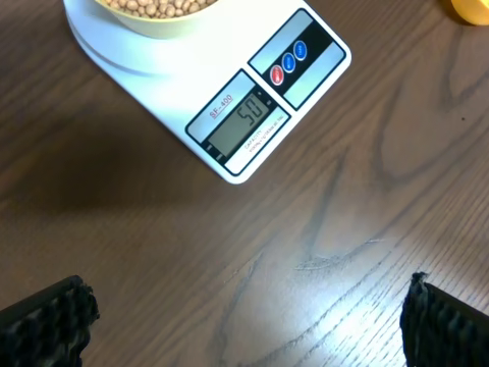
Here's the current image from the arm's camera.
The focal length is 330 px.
Operator: The scale located at (259, 97): how far in front of the fingers, along the direction the hand points?
Robot: 19.7 centimeters
Operator: Looking through the gripper camera, what's the vertical distance between the gripper's aim line and the scale located at (259, 97)?
Robot: up: 1.8 centimeters
Operator: How far laterally do the gripper fingers have to travel to be aligned with the scale located at (259, 97)?
Robot: right: 0.6 centimeters
